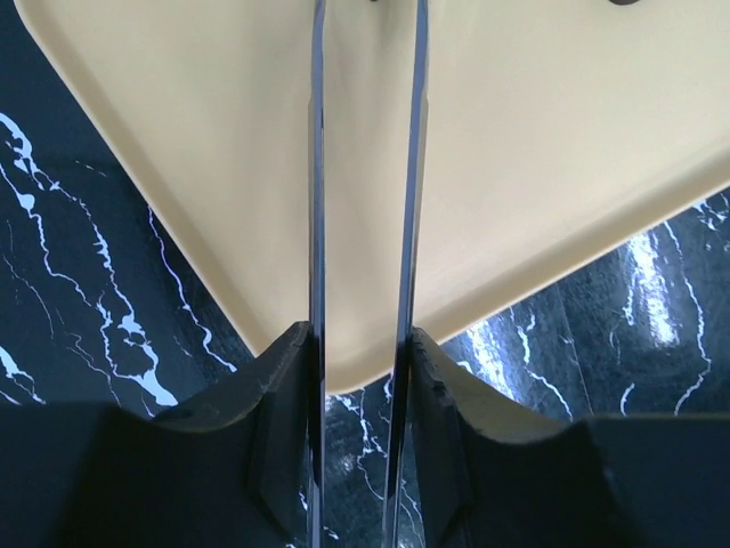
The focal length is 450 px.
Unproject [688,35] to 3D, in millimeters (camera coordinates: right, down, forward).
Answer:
(126, -94, 172)

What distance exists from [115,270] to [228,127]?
83 mm

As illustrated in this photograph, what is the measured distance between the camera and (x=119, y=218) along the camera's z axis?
0.195 meters

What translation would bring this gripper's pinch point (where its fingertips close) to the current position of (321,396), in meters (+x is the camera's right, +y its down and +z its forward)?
(-0.012, 0.017, -0.011)

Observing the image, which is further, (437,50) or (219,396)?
(437,50)

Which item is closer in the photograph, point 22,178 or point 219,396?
point 219,396

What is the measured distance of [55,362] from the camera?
0.211 metres

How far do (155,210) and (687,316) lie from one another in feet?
0.782

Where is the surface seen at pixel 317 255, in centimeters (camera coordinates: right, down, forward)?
(-2.1, -1.0, 19.4)

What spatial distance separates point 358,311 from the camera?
0.656 feet

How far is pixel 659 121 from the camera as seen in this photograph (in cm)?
17.9

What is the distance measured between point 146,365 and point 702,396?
267 millimetres

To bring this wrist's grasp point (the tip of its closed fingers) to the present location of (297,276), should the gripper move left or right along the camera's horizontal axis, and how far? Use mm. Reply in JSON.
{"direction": "left", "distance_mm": 29}

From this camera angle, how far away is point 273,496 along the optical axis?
3.23 inches

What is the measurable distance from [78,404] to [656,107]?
0.707 ft

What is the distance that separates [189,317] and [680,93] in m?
0.229

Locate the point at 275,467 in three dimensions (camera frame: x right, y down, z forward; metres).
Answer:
(-0.017, 0.036, 0.084)

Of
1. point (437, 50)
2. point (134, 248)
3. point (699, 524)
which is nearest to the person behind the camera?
point (699, 524)

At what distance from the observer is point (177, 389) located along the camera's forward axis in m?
0.213

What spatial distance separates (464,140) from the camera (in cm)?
18.3

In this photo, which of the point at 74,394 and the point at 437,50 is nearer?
the point at 437,50

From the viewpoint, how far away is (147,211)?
0.636 feet

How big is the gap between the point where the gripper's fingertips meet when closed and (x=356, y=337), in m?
0.054

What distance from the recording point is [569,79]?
17.6 cm

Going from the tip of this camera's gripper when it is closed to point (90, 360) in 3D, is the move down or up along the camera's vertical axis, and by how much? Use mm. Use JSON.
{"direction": "down", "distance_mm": 20}

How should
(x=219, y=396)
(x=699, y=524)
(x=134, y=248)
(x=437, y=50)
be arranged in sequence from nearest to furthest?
(x=699, y=524), (x=219, y=396), (x=437, y=50), (x=134, y=248)

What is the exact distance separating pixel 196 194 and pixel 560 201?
15.4 cm
